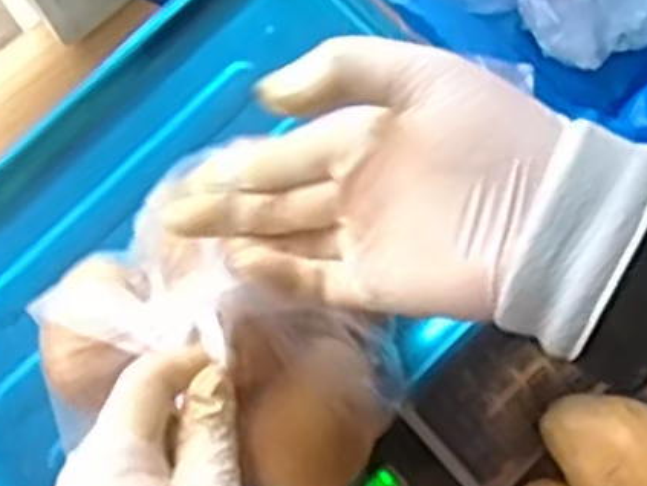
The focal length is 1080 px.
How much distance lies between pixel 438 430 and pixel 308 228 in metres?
0.220

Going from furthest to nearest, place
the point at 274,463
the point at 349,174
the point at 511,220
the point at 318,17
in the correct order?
the point at 318,17 > the point at 274,463 > the point at 349,174 > the point at 511,220

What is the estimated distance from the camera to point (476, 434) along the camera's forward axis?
0.619 m

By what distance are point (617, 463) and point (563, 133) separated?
28.5 centimetres

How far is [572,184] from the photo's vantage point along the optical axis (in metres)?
0.345

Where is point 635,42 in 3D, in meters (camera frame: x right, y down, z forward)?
(0.180, -0.116, 0.634)

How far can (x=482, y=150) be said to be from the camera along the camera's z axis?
0.352 metres

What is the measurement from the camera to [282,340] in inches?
18.26

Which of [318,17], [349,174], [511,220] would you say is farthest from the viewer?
[318,17]

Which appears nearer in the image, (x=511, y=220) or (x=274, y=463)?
(x=511, y=220)

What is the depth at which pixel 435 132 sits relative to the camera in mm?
356

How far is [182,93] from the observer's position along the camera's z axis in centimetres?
60.6

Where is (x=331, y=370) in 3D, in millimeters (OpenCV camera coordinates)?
(3, 57, 486)

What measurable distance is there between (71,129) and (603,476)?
34.7 cm

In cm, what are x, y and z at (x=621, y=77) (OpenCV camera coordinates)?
(18.1, -10.1, 66.4)

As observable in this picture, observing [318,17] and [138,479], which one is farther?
[318,17]

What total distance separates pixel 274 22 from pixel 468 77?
0.860 feet

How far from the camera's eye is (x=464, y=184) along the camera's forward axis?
35.6cm

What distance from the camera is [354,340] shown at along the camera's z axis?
1.614 ft

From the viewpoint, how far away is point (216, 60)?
60.4cm

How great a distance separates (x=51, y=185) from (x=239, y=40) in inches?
5.20

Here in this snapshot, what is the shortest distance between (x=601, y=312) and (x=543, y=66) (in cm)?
33.2
